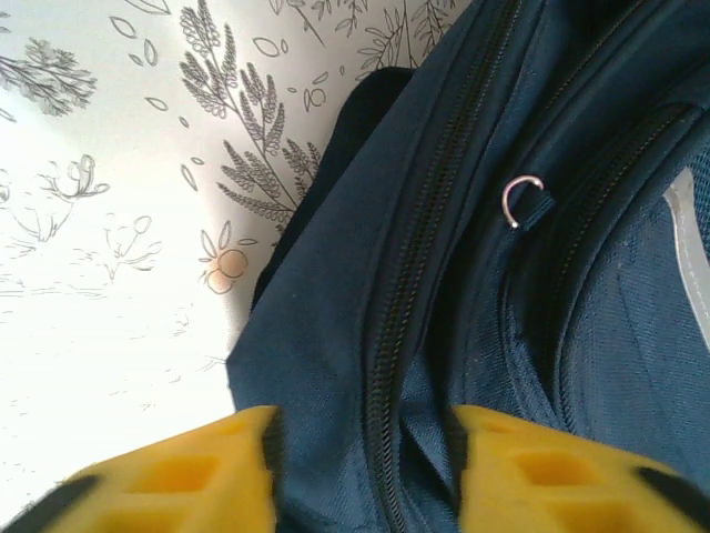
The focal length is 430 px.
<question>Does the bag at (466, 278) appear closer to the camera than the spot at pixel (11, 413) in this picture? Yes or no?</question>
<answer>Yes</answer>
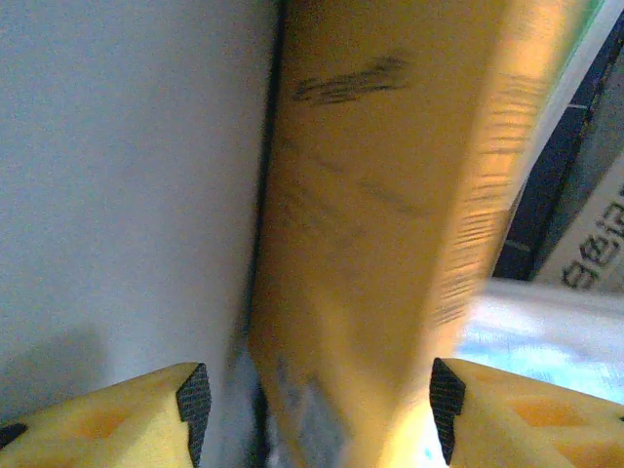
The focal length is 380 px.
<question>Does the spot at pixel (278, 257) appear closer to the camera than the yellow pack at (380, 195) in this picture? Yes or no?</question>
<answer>No</answer>
